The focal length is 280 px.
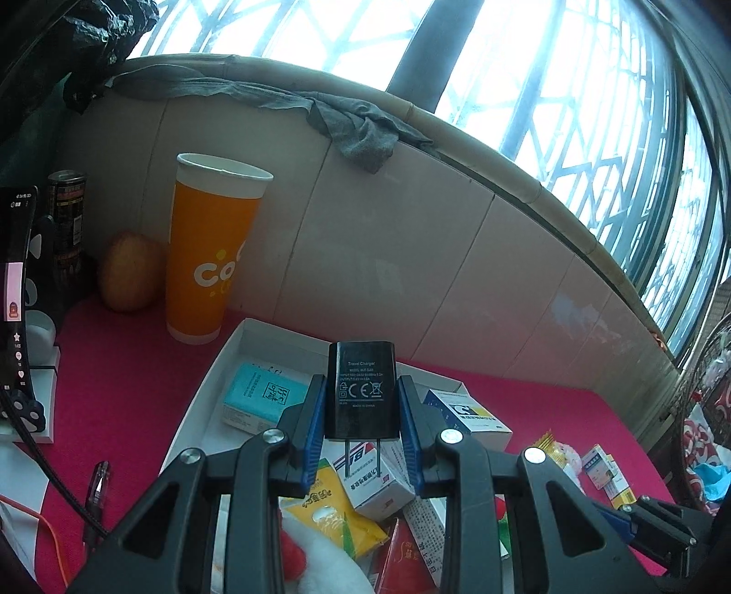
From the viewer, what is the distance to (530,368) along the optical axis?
0.452 metres

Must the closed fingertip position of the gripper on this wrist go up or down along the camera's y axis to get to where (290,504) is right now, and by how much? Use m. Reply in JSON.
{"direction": "down", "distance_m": 0.076}

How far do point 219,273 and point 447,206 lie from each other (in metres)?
0.244

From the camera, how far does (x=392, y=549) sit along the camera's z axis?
0.421 ft

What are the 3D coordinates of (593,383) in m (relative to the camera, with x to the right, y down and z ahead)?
(0.628, 0.199, 0.552)

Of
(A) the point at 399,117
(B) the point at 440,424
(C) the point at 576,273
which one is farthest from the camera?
(C) the point at 576,273

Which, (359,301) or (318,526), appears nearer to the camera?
(318,526)

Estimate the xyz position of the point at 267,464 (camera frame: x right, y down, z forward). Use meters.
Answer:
(-0.026, 0.043, 0.067)

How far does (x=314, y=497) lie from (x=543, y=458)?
0.438 ft

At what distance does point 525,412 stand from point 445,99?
57.2cm

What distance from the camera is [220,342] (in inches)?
10.21

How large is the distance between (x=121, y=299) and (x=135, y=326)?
0.031 m

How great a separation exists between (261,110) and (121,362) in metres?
0.267

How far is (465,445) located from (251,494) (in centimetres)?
6.1

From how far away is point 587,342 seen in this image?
0.458m

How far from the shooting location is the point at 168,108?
18.6 centimetres

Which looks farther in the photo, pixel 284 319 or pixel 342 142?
pixel 284 319

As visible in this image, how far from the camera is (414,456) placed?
0.247ft

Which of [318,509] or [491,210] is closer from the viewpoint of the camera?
[318,509]

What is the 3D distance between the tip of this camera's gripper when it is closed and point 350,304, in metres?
0.207

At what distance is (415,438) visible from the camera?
80mm

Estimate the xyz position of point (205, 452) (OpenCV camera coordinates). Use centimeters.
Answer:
(-11.1, 10.1, 15.9)

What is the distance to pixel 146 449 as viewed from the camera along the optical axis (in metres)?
0.133

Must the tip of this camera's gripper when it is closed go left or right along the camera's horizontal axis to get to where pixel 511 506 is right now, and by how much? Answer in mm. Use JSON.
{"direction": "right", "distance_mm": 44}

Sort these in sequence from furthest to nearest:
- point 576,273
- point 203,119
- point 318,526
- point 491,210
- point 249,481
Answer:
point 576,273 → point 491,210 → point 203,119 → point 318,526 → point 249,481

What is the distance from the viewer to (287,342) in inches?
10.25

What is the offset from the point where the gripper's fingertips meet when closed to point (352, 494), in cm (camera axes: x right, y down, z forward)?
(-0.6, 7.9, 1.7)
